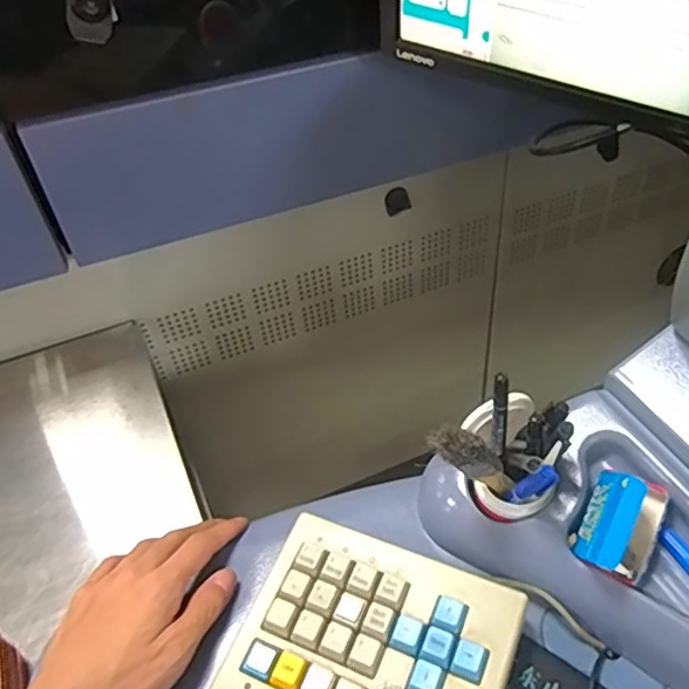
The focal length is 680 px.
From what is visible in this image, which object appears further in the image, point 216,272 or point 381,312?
point 381,312

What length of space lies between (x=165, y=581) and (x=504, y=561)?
214 millimetres

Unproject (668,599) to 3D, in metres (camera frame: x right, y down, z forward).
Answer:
(0.193, 0.150, 0.398)

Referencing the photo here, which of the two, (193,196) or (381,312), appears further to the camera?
(381,312)

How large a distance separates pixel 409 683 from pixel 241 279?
555mm

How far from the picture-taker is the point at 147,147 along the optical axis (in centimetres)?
62.6

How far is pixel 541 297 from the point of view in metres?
1.088

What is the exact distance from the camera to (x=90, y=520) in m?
0.640

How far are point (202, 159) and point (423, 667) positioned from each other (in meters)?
0.484

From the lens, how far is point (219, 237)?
0.784 m

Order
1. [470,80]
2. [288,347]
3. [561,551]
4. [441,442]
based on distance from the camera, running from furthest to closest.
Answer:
[288,347] > [470,80] > [561,551] > [441,442]

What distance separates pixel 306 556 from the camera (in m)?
0.441

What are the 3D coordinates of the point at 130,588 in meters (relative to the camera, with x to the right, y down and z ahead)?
(-0.129, 0.149, 0.437)

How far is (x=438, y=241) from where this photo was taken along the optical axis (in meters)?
0.923

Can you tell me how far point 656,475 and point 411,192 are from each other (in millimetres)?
511

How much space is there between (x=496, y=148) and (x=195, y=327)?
42.7 cm

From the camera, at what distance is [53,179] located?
0.618m

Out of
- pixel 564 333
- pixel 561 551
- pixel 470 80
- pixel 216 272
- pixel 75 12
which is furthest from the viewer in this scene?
pixel 564 333

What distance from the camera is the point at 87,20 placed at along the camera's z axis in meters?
0.525

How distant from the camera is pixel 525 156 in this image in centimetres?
85.8

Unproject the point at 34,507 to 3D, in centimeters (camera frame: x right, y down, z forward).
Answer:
(-28.0, 14.7, 65.2)

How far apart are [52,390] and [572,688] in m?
0.585
